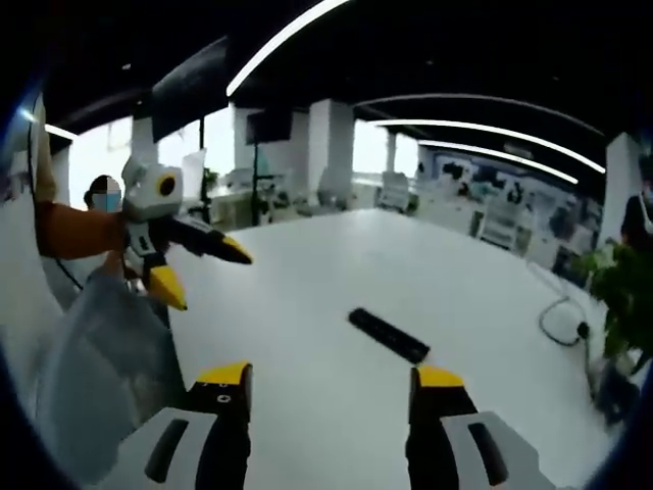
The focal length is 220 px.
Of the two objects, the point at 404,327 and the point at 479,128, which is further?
the point at 479,128

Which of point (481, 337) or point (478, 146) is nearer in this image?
point (481, 337)

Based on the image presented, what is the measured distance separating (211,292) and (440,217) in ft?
9.660

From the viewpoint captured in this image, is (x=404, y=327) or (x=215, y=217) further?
(x=215, y=217)

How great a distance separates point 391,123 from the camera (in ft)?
13.172

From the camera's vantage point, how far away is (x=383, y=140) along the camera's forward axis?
4.349 metres

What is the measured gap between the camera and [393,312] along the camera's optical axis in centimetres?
39.0

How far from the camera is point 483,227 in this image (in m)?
2.274

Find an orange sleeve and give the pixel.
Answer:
[77,229]

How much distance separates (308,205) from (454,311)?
2.325 metres

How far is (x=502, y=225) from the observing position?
2090 mm

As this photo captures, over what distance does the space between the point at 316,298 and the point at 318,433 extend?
0.268 metres

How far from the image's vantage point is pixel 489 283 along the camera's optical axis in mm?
500

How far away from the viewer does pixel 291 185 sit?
245.9cm

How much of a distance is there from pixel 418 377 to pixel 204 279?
0.504 metres

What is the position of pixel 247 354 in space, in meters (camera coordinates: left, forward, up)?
(0.116, 0.280, -0.137)

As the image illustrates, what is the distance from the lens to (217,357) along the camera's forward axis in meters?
0.266

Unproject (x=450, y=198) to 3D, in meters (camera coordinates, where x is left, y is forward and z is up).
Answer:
(-1.778, 2.666, 0.898)
